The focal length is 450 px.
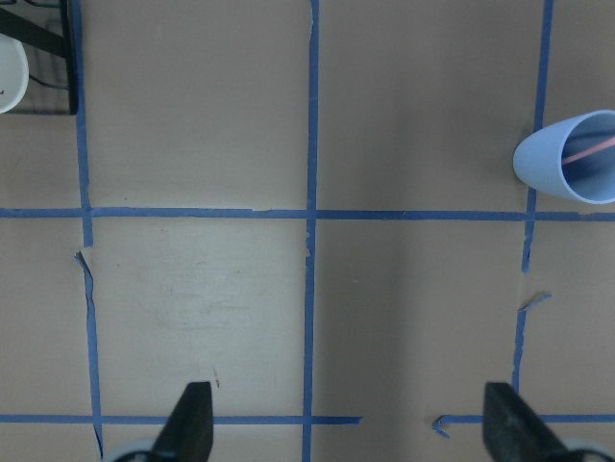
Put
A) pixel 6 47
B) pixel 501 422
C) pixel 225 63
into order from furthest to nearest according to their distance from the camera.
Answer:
pixel 225 63
pixel 6 47
pixel 501 422

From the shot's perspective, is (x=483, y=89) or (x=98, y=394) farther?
(x=98, y=394)

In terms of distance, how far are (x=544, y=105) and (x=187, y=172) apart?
1.273 feet

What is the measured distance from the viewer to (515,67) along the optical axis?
18.51 inches

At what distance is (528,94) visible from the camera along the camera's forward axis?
18.67 inches

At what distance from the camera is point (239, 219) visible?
485 mm

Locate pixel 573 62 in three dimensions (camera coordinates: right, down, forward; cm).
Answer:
(27.9, -18.1, 47.1)

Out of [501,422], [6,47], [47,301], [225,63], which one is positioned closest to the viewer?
[501,422]

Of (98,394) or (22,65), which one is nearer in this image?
(22,65)

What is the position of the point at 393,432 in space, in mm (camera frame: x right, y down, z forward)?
(98, 235, 524)

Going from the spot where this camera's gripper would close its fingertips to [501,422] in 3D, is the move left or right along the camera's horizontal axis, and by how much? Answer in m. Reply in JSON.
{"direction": "right", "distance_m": 0.044}

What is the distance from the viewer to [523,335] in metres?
0.511

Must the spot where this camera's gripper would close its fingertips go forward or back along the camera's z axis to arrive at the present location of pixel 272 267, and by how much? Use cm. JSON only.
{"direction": "forward", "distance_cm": 33.2}

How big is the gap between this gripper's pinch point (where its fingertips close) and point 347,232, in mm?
336

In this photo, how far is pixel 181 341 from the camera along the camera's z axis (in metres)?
0.502

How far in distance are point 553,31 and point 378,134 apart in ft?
0.693

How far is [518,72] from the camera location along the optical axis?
0.471 meters

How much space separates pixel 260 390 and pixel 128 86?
1.187 ft

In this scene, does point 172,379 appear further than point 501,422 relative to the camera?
Yes

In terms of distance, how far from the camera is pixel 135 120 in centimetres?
46.8

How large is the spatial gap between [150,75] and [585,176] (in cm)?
45.4

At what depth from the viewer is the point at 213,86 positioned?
465mm

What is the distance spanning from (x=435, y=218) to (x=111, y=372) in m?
0.403

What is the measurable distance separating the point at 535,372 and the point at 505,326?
0.067 metres

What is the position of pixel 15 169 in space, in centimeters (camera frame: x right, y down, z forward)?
(-31.2, -6.7, 47.1)

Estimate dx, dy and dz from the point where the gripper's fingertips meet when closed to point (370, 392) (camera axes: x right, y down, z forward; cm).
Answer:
(5.7, 12.7, 35.6)

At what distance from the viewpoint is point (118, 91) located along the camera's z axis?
46.3cm
